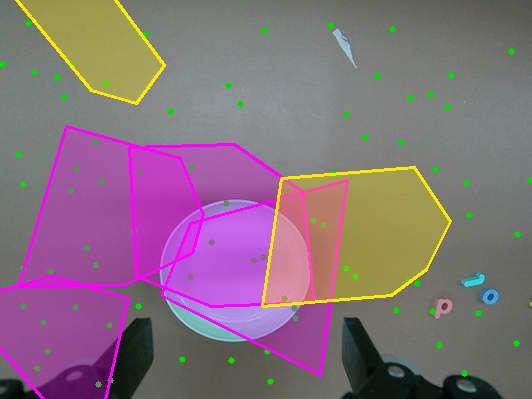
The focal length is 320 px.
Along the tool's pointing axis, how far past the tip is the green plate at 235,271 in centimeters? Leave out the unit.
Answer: 27.7
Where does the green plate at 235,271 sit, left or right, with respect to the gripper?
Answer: left
